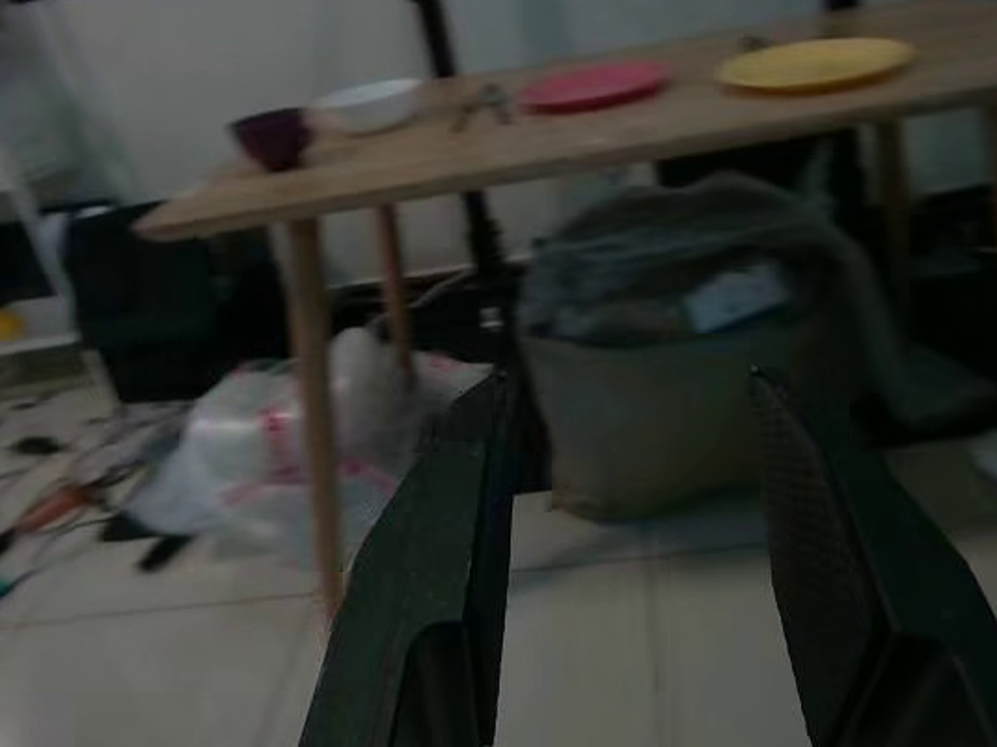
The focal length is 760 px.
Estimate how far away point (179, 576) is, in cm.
122.7
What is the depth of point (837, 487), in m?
0.081
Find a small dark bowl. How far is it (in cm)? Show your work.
Pixel: (276, 136)
Edge pixels: (242, 150), (310, 131)
Size in the image = sqrt((310 - 242)^2 + (150 - 131)^2) = 71 px
Actual size ≈ 8.1 cm
Distance = focal length * actual size / size in the image = 760 * 8.1 / 71 = 86.7 cm
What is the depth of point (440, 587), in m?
0.070
